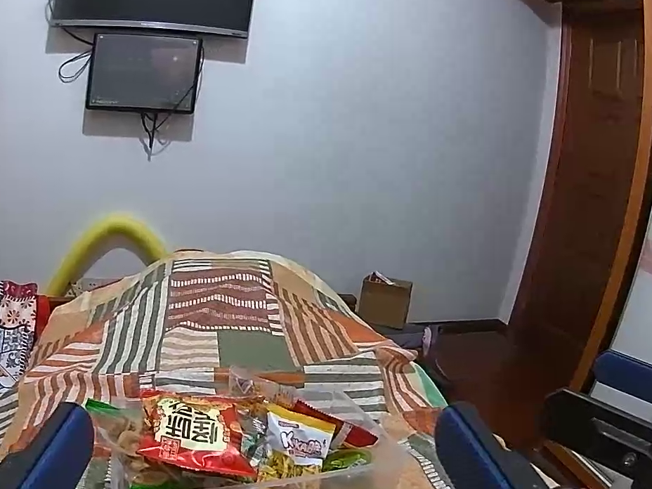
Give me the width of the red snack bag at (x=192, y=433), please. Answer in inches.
I'd put it at 2.9 in.
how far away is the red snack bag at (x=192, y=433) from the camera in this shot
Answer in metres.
0.305 m or so.
